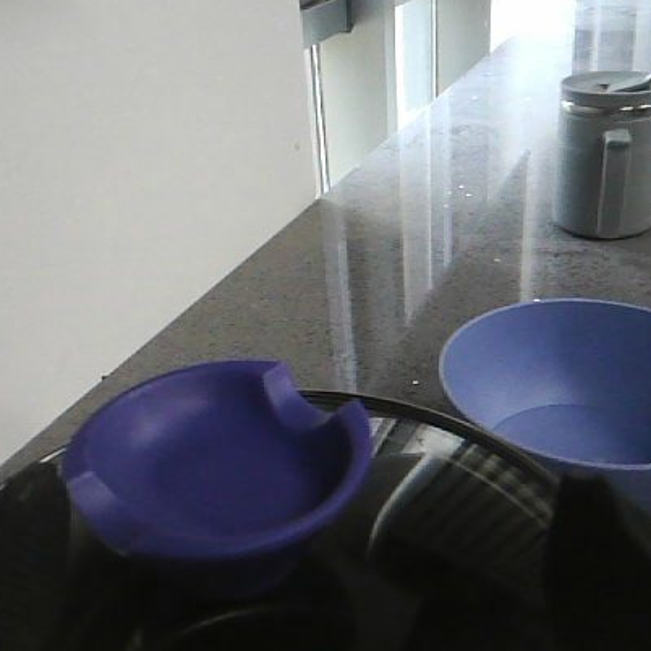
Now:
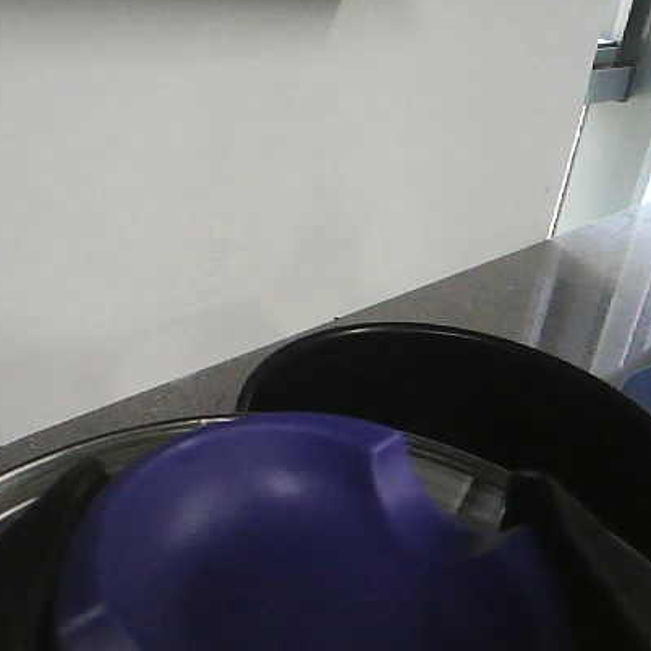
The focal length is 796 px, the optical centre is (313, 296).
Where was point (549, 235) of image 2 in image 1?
[318, 193]
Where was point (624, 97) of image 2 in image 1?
[348, 28]
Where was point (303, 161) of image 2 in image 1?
out of view
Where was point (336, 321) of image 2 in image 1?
[102, 385]
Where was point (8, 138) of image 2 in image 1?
out of view
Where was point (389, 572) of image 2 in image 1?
moved
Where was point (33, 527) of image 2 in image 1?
on the gripper
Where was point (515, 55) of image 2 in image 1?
[209, 11]
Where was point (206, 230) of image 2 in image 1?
out of view
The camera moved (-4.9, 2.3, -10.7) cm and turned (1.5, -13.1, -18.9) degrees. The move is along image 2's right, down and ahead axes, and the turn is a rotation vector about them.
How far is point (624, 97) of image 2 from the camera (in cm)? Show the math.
Same point in image 1: (348, 28)
Lens distortion: small
Corrected for the turn = (348, 28) rotated by (-1.5, 13.1, 18.9) degrees = (618, 95)
Parallax in x = 618 - 624 = -6 px, too small to triangulate
Depth ~ 164.6 cm
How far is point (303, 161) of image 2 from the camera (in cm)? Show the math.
Same point in image 1: out of view, so can't triangulate
Depth ~ 55.9 cm
